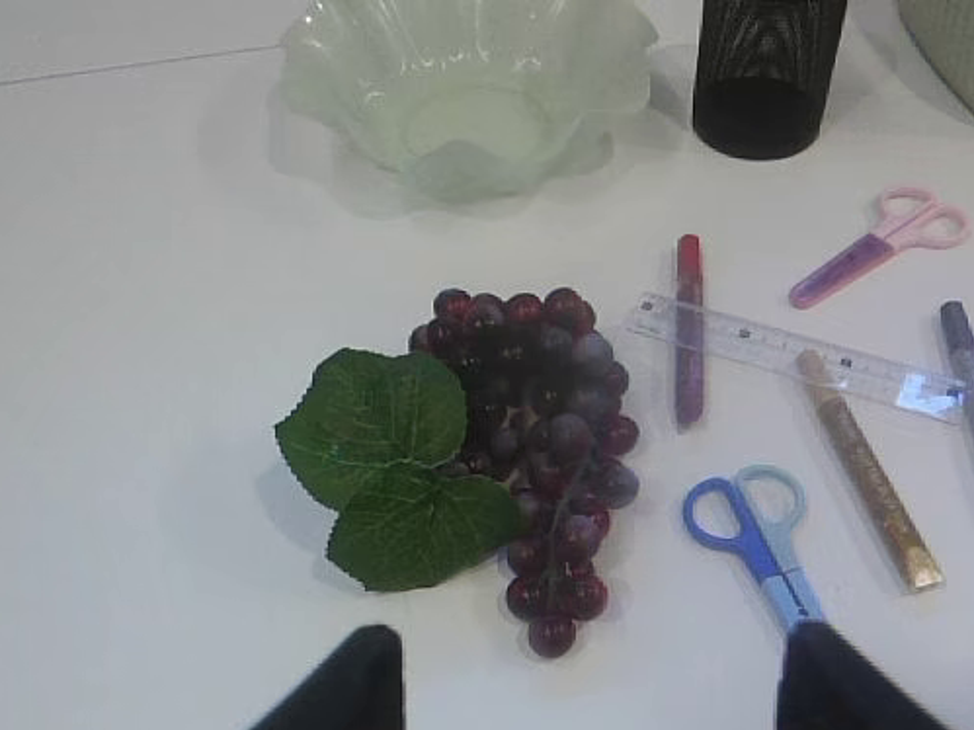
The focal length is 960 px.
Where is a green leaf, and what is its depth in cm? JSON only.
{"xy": [412, 526], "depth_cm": 37.0}
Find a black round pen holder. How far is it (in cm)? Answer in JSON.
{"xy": [764, 49], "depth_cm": 52.6}
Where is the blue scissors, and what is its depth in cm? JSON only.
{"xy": [764, 541], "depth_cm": 40.1}
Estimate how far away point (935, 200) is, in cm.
55.3
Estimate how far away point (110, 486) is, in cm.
43.1
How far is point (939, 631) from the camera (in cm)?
38.2
